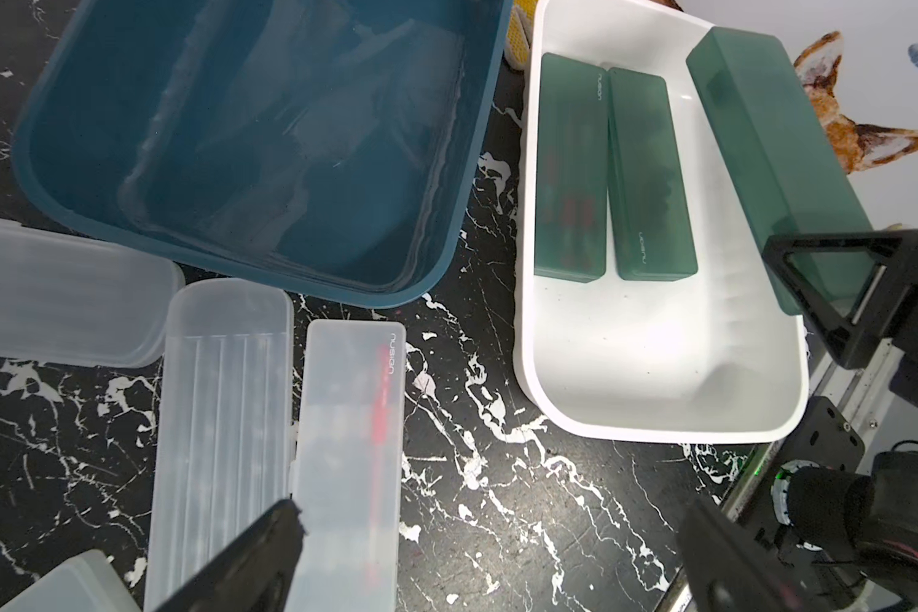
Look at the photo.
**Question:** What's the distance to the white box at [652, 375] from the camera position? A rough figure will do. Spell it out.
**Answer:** thirty-seven centimetres

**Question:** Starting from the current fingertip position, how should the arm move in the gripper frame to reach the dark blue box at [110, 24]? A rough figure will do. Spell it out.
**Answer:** left by twenty-four centimetres, up by eleven centimetres and forward by twenty-four centimetres

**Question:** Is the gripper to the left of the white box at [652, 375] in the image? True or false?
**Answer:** true

